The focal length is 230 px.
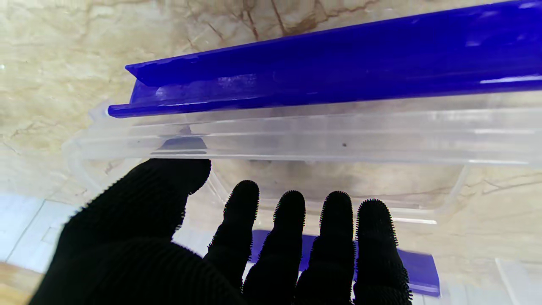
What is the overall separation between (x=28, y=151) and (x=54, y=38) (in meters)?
0.242

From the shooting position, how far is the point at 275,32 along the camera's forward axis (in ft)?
0.338

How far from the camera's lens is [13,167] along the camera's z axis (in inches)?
13.91

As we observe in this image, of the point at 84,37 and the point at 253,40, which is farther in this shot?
the point at 84,37

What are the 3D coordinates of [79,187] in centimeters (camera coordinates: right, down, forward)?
(-28.3, 4.1, 35.0)

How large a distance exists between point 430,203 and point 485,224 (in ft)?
0.162

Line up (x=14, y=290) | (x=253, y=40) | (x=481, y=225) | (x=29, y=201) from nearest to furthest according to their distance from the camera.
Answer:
(x=253, y=40) → (x=481, y=225) → (x=14, y=290) → (x=29, y=201)

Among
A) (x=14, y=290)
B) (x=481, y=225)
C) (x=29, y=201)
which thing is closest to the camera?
(x=481, y=225)

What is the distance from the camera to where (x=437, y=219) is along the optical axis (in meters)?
0.186

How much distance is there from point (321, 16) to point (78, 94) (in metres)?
0.181

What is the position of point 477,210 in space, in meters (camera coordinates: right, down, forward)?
(0.155, 0.036, 0.166)

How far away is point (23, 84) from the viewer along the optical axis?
6.99 inches

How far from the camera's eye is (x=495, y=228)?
179 millimetres

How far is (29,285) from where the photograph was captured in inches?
15.32

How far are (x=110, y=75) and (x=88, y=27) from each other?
0.030m

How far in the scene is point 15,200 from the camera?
49.5 cm

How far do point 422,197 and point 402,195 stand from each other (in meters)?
0.013

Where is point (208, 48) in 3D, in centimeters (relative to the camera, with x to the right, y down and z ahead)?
(-2.9, -5.7, 11.7)

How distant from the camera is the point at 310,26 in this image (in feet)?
0.319

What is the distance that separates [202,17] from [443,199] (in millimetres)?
192

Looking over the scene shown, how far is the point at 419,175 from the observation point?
15.2 cm

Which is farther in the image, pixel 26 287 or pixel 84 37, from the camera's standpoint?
pixel 26 287

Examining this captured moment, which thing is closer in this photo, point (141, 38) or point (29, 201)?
point (141, 38)
